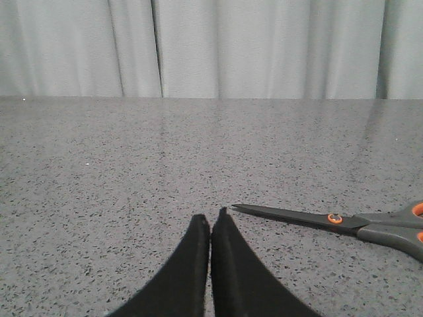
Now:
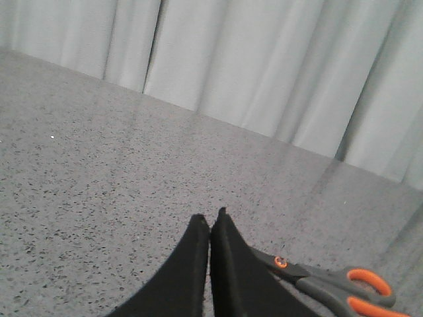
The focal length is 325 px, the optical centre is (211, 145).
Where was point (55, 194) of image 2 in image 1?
[100, 215]
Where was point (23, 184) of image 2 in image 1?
[70, 214]
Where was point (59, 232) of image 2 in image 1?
[111, 248]
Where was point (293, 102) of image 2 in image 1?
[313, 55]
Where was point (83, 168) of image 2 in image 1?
[121, 183]
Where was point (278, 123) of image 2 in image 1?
[304, 82]
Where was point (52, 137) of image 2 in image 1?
[87, 163]
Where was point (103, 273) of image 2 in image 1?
hidden
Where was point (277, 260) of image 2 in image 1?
[330, 217]
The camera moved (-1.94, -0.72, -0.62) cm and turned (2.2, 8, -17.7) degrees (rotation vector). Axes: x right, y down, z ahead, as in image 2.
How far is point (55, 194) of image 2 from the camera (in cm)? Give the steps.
Match in image 1: (100, 215)
Lens distortion: small
Without the rotation = (100, 215) rotated by (-2.2, -8, 17.7) degrees = (26, 186)
Shift in x = 26 - 55 = -29 px
Pixels from centre = 26 - 211 = -185 px
Depth = (focal length * move right - pixels from centre * move ahead) / shift = (325 * (-1.94) - (-185) * (-0.62)) / (-29) = (-630.5 - 114.7) / (-29) = -745.2 / (-29) = 25.7 cm
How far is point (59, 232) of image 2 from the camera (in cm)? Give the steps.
Match in image 1: (111, 248)
Lens distortion: small
Without the rotation = (111, 248) rotated by (-2.2, -8, 17.7) degrees = (27, 223)
Shift in x = 27 - 59 = -32 px
Pixels from centre = 27 - 211 = -184 px
Depth = (focal length * move right - pixels from centre * move ahead) / shift = (325 * (-1.94) - (-184) * (-0.62)) / (-32) = (-630.5 - 114.08) / (-32) = -744.58 / (-32) = 23.3 cm
